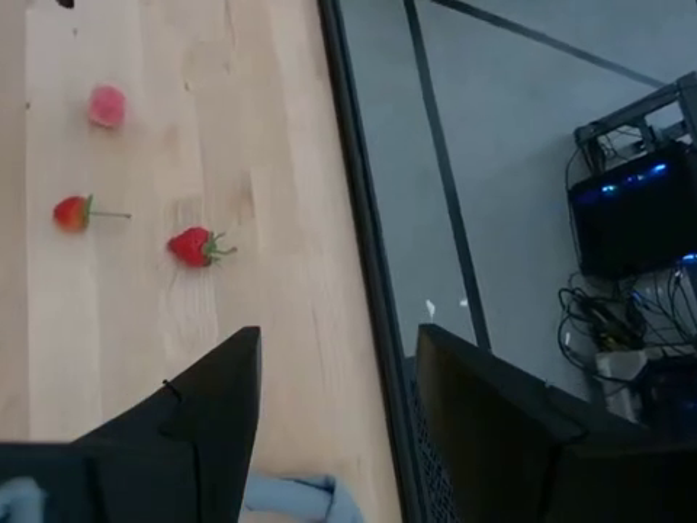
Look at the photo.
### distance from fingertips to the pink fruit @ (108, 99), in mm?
352

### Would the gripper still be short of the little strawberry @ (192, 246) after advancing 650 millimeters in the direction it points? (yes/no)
no

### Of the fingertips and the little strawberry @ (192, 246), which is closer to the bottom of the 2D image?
the fingertips

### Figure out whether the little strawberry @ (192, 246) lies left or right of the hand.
left

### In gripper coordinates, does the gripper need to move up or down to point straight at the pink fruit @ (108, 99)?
up

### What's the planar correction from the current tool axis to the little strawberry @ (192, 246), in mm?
left by 90, down by 64

